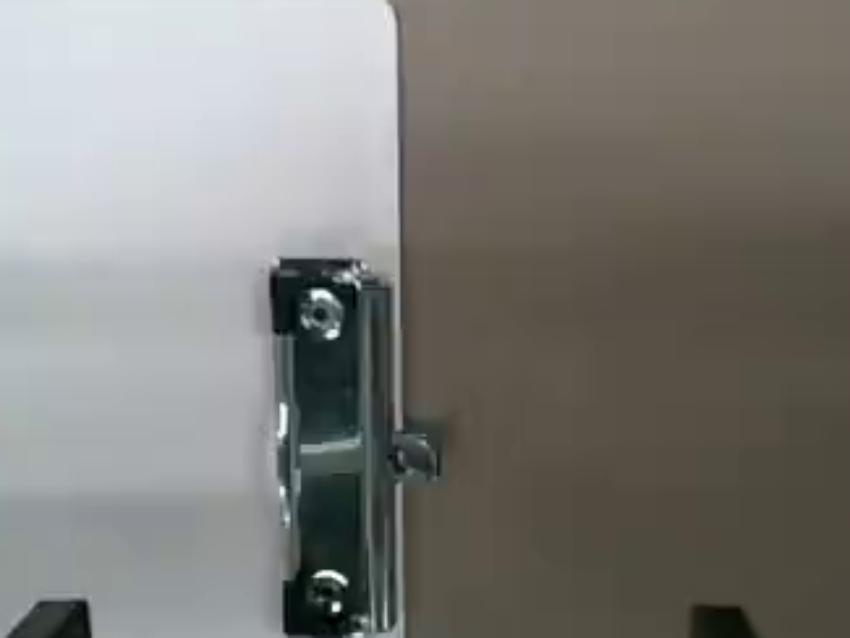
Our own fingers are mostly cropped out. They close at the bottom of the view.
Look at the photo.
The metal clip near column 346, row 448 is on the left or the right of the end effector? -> left
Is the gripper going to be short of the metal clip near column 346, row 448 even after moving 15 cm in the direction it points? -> no
